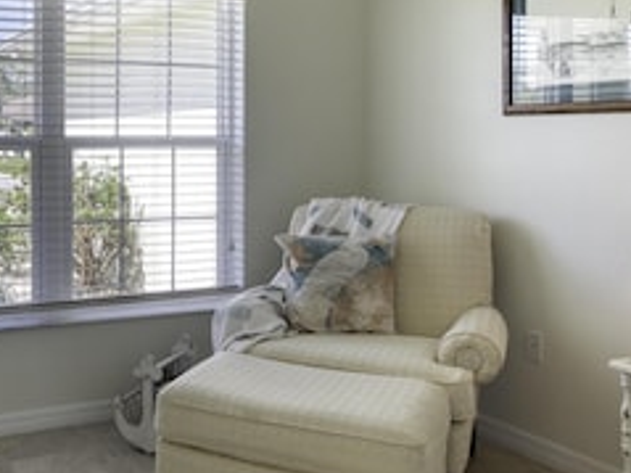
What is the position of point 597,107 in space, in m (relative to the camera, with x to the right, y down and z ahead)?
(0.93, -0.47, 2.95)

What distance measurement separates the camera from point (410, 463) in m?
2.13

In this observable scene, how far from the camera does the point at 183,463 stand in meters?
2.27

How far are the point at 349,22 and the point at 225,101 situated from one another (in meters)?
0.77

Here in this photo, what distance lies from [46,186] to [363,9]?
1796mm

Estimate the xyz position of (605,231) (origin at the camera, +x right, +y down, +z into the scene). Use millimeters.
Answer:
(946, -44, 3009)

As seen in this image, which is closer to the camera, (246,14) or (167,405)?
(167,405)

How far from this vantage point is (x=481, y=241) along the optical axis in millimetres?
3160

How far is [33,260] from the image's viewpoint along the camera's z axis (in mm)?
2986

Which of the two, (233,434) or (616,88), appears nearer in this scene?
(233,434)

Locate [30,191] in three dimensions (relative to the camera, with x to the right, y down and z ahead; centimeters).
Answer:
(-115, -17, 293)

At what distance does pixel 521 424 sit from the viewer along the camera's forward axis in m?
3.38

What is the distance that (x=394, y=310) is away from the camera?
3.13 metres

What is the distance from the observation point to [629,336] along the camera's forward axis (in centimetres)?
299

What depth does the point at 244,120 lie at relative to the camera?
3.46 meters

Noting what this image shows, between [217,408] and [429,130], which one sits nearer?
[217,408]

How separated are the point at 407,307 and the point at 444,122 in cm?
85

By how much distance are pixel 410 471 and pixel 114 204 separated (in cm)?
165

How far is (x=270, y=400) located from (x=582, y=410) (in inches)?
54.7

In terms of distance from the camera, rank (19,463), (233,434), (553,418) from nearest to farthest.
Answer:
(233,434) < (19,463) < (553,418)

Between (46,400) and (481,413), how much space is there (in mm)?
1794

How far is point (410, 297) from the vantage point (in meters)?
3.16

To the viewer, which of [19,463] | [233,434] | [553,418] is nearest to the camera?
[233,434]
